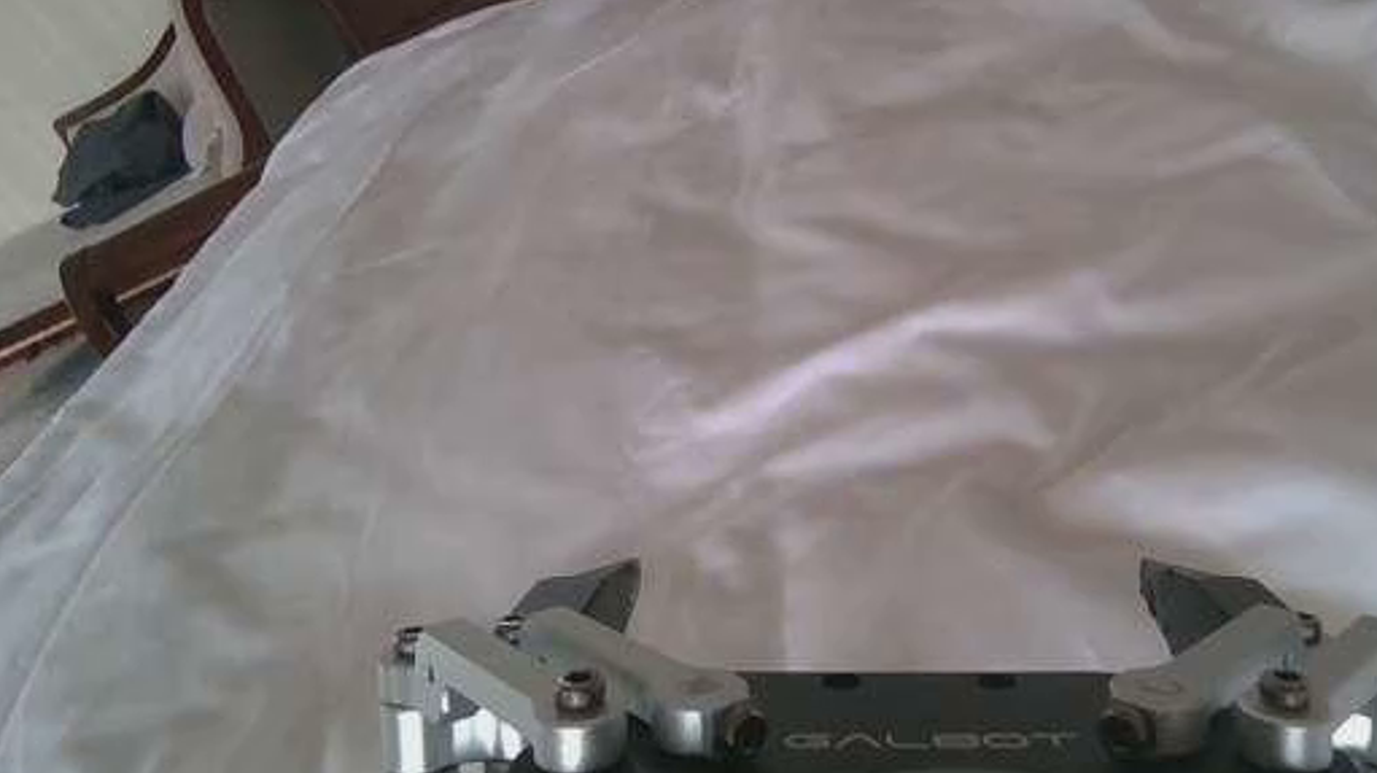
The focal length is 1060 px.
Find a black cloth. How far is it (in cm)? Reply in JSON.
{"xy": [119, 157], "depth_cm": 291.2}
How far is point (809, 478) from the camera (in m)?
0.42
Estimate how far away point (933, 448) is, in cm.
39.9
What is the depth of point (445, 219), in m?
0.82
